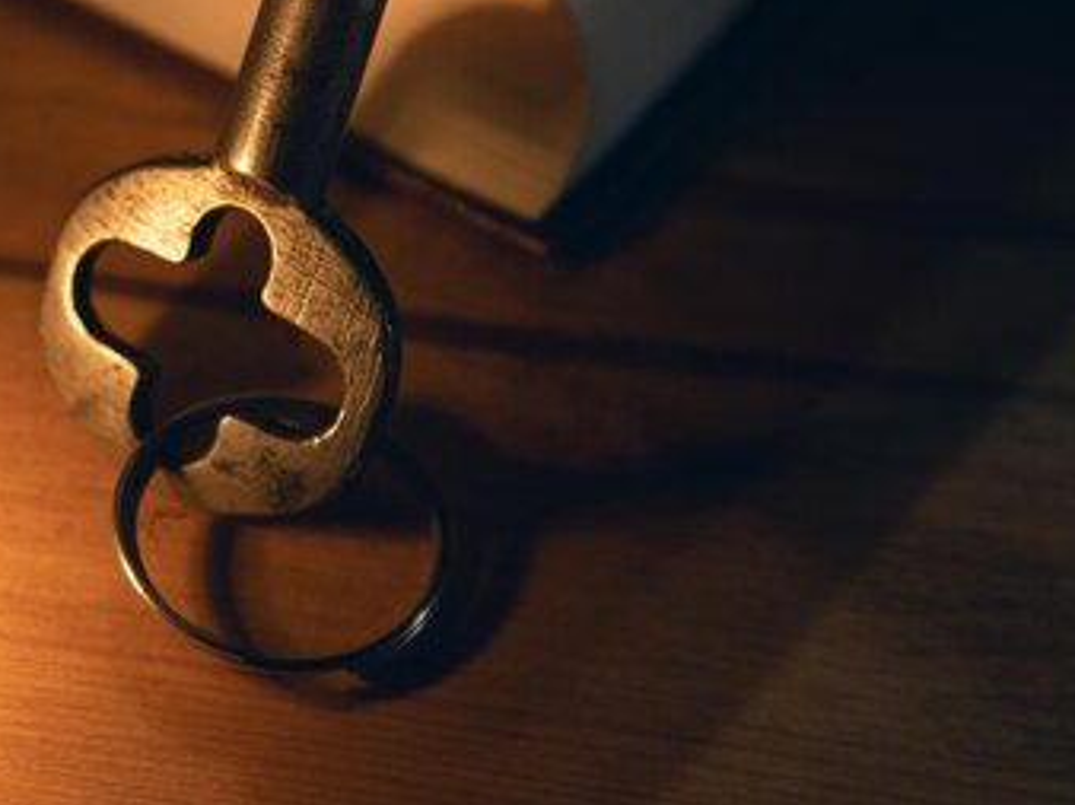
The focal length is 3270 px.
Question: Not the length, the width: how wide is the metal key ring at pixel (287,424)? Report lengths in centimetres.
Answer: approximately 3.3 cm

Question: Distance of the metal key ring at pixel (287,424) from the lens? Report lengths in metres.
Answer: approximately 0.316 m

